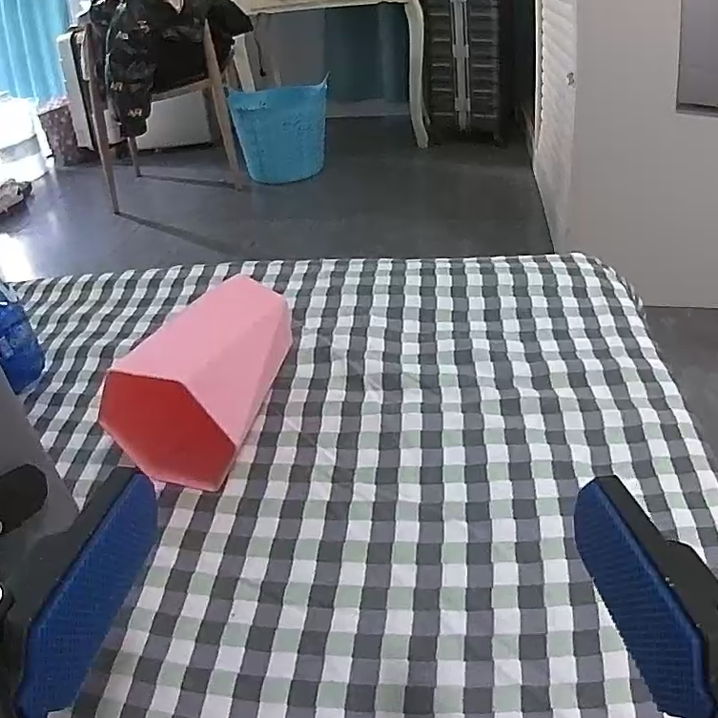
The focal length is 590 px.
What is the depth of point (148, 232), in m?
1.783
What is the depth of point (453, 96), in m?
2.142
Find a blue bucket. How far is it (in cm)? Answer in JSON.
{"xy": [280, 125], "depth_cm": 188.1}
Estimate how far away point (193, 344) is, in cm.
23.7
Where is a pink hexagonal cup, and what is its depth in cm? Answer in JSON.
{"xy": [179, 405], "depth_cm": 21.9}
